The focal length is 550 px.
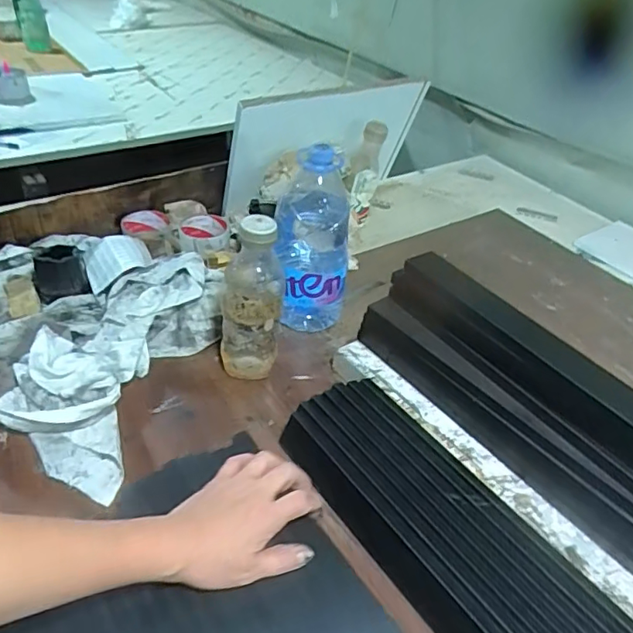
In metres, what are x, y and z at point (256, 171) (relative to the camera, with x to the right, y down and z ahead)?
(-0.102, -0.248, 0.932)

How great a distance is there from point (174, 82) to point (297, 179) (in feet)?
3.076

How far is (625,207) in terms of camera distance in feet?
3.570

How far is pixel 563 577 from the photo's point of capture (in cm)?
47.9

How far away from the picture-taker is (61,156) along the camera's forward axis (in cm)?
118.7

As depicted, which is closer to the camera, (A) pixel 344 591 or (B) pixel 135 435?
(A) pixel 344 591

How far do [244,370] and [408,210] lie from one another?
1.835 ft

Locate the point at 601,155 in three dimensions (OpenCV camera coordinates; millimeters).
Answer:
(574, -323, 1099)

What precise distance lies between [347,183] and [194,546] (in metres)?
0.691

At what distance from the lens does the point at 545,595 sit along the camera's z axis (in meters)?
0.464

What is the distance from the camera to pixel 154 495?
52.8 cm

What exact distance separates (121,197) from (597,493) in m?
0.794

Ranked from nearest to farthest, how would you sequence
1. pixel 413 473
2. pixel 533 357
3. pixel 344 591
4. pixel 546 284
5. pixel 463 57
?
pixel 344 591 → pixel 533 357 → pixel 413 473 → pixel 546 284 → pixel 463 57

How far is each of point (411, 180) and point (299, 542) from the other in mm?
862

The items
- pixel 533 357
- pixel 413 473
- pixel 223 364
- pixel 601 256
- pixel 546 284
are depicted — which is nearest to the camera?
pixel 533 357

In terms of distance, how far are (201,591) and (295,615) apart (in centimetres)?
7.8

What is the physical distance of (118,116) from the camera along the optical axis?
4.256 ft

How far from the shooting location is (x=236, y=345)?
2.139 feet

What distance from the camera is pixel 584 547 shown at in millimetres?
508

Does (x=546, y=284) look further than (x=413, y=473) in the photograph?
Yes

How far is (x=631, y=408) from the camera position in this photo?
0.463m

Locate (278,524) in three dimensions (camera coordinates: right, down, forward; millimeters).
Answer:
(-32, 176, 462)

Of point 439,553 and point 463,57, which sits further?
point 463,57
